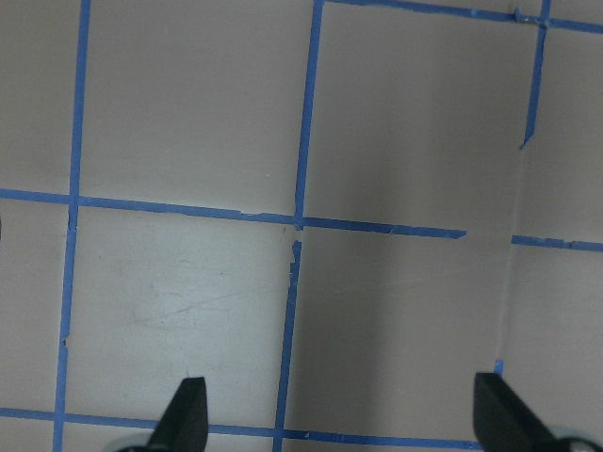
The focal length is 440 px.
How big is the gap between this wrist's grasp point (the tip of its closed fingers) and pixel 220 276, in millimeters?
330

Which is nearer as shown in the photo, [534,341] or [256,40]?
[256,40]

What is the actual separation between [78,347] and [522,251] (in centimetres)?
49.7

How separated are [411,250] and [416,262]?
0.046 ft

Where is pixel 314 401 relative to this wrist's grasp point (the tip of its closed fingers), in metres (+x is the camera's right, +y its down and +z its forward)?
(-0.001, 0.136, 0.325)

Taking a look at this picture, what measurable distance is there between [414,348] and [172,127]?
0.356m

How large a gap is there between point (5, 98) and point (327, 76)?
1.109ft

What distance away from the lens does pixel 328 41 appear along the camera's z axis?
0.463 metres

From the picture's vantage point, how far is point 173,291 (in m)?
0.472

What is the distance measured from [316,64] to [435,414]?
408mm

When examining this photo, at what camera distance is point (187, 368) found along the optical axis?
18.81 inches

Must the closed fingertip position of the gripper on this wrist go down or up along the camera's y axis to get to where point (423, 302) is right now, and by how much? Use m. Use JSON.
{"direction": "down", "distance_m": 0.025}

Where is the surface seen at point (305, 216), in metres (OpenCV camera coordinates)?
(0.002, -0.013, 0.473)

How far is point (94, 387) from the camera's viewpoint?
47.5 centimetres

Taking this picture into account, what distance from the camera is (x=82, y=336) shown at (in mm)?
471

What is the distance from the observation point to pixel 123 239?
1.533 feet

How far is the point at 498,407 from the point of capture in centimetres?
12.5

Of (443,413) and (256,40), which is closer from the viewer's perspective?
(256,40)

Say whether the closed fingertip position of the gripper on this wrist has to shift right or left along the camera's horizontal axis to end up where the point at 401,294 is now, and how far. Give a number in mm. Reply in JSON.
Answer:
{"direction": "right", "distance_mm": 95}

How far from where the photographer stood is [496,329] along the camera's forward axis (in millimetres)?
488

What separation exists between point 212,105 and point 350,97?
0.147 metres

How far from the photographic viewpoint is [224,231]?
47.1 centimetres

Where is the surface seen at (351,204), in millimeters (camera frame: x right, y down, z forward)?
(52, -25, 474)

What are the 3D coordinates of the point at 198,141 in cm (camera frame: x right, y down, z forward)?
(-11.2, -9.2, 46.4)
